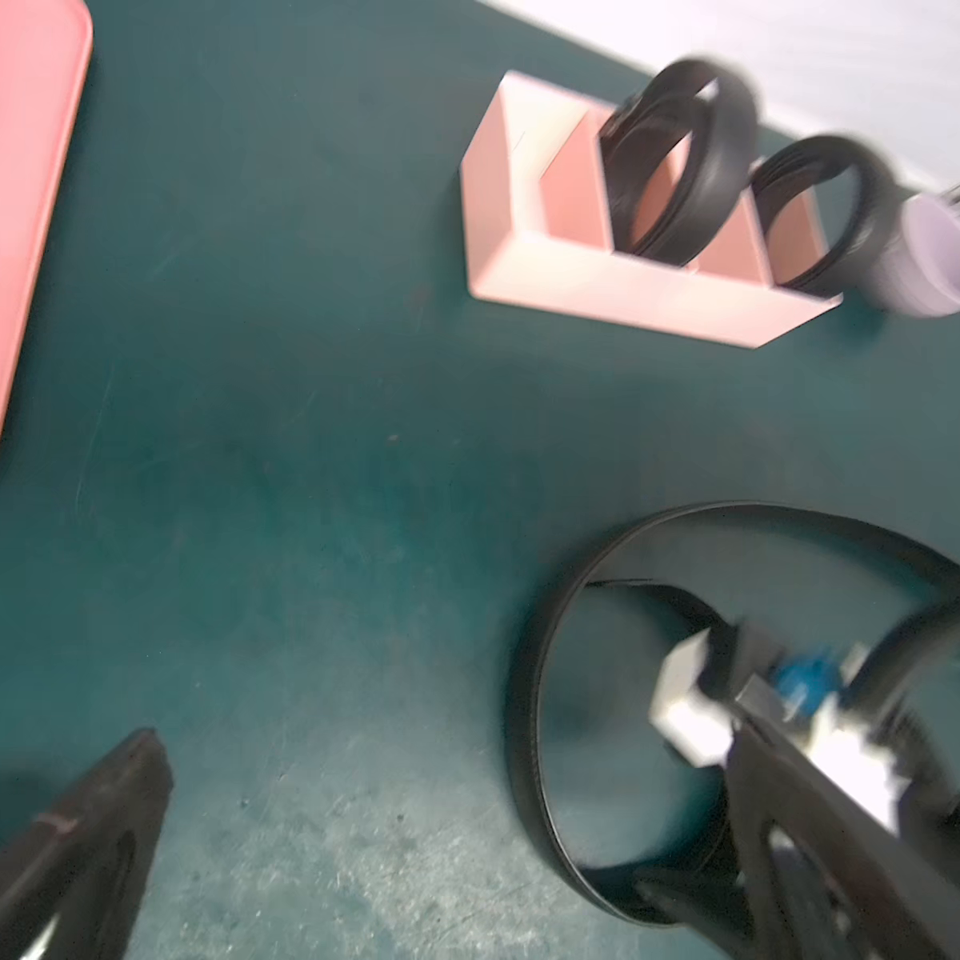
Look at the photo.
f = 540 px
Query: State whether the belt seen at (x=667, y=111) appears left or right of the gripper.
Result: right
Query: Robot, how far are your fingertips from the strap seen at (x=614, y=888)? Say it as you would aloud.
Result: eleven inches
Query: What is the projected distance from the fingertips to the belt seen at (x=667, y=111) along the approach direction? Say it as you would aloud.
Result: thirteen inches
